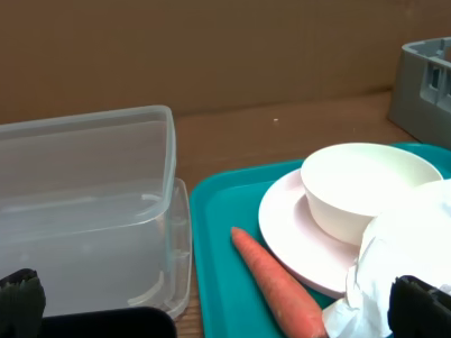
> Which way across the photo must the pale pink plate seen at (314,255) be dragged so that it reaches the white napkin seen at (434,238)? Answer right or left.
Right.
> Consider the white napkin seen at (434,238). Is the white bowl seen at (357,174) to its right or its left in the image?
Left.
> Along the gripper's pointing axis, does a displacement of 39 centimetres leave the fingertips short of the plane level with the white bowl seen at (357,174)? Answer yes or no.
No.
